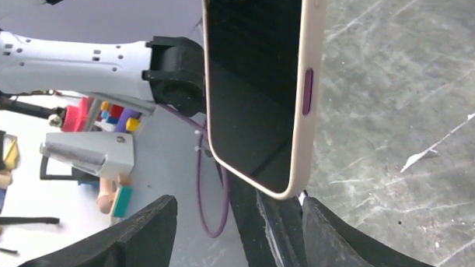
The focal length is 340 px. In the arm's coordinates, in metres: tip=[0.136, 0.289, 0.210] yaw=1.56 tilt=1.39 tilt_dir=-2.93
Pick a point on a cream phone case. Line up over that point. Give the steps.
Cream phone case: at (305, 54)
Where the gripper would land: (435, 249)
Gap right in the picture ≈ 0.051 m (measured in the arm's xy plane; from this camera angle, the point appears left of the landing spot)
Gap up in the picture ≈ 0.046 m
Picture right, in the arm's axes = (cos(yaw), sin(yaw)) = (cos(1.56), sin(1.56)) = (0.011, 1.000)
Picture up, in the arm's axes = (-sin(yaw), cos(yaw)) = (-1.000, 0.011)
Move = gap right · picture right + gap up · picture up = 0.051 · (0.011, 1.000) + 0.046 · (-1.000, 0.011) = (-0.045, 0.052) m
Goal = tip + move = (0.136, 0.289) + (-0.045, 0.052) = (0.091, 0.341) m
Distance to move = √((-0.045)² + 0.052²) = 0.069 m
Lined up already (within 0.02 m)? 0.069 ≥ 0.02, so no
